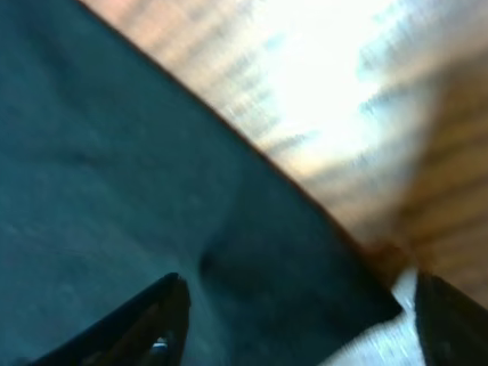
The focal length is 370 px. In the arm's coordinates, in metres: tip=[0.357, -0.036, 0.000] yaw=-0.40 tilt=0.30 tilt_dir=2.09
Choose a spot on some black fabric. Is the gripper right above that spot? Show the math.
Black fabric: at (107, 190)
Going straight down, the gripper lands at: (307, 277)
Offset right in the image ~ -0.064 m
Offset up in the image ~ 0.020 m
Image right, in the arm's axes = (cos(yaw), sin(yaw)) = (cos(-0.40), sin(-0.40)) = (0.921, -0.389)
Image up, in the arm's axes = (-sin(yaw), cos(yaw)) = (0.389, 0.921)
Move = offset right * image right + offset up * image up = -0.064 * (0.921, -0.389) + 0.020 * (0.389, 0.921) = (-0.051, 0.043) m
Target = tip + move = (0.357, -0.036) + (-0.051, 0.043) = (0.306, 0.007) m
Length of the move = sqrt((-0.051)**2 + 0.043**2) = 0.067 m
Lined up (within 0.02 m)? 0.067 >= 0.02, so no
